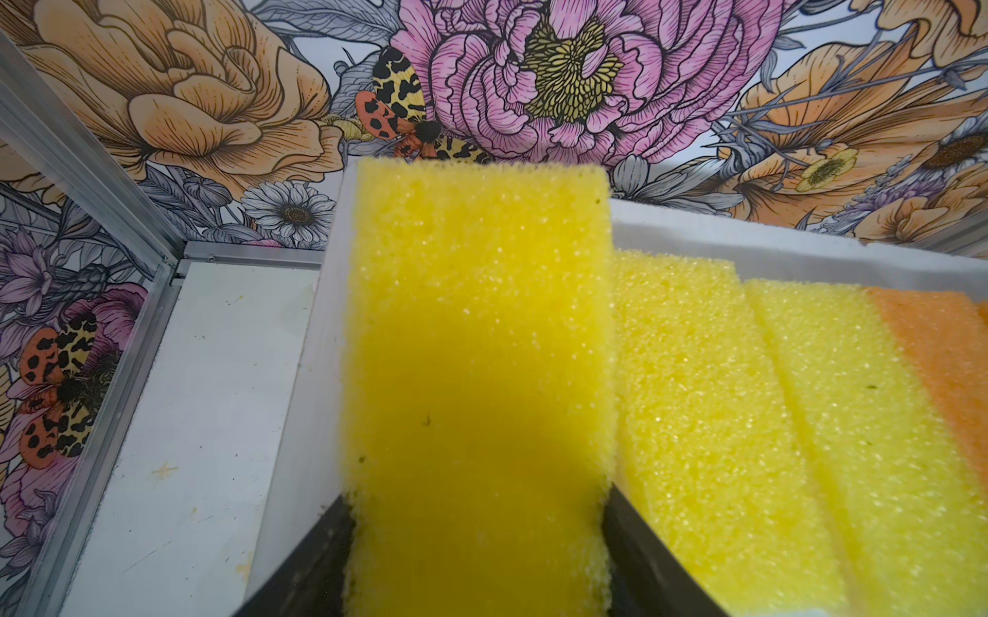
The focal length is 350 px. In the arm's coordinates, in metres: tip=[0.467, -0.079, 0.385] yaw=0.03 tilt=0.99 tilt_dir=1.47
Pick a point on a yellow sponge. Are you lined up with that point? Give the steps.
Yellow sponge: pixel (893, 448)
Spot straight below the gripper: (475, 498)
Gap right in the image ~ 0.154 m
Gap up in the image ~ 0.013 m
Image right, in the arm's axes = (cos(yaw), sin(yaw)) = (cos(0.03), sin(0.03)) = (1.000, 0.030)
Image up, in the arm's axes = (-sin(yaw), cos(yaw)) = (-0.030, 1.000)
Move = gap right * image right + gap up * image up = 0.154 * (1.000, 0.030) + 0.013 * (-0.030, 1.000) = (0.154, 0.018) m
New position = tip + move = (0.467, -0.079) + (0.154, 0.018) = (0.621, -0.061) m
Distance to move = sqrt(0.154**2 + 0.018**2) = 0.155 m
Lined up (within 0.02 m)? 0.155 >= 0.02, so no
